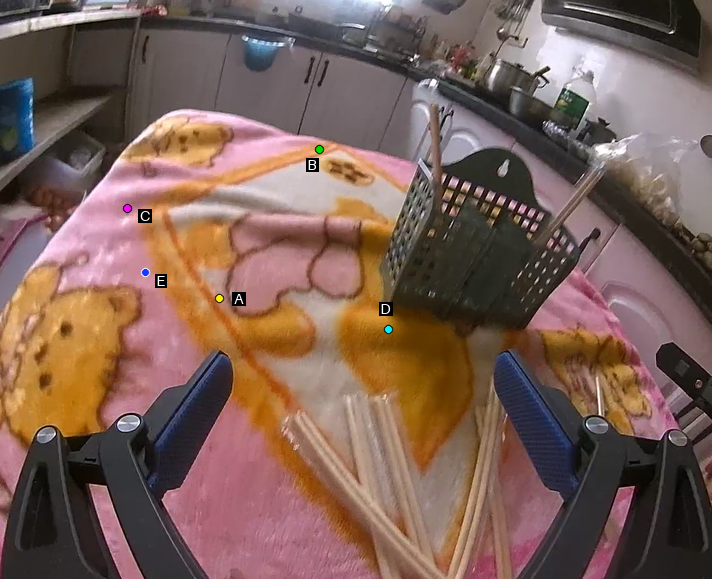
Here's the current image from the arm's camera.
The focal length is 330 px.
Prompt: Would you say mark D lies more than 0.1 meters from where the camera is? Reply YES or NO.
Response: YES

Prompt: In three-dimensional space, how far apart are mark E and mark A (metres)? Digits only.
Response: 0.073

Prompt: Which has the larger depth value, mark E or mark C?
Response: mark C

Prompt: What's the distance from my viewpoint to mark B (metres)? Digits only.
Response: 0.553

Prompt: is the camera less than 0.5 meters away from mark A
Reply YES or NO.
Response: YES

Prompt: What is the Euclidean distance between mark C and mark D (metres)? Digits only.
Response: 0.298

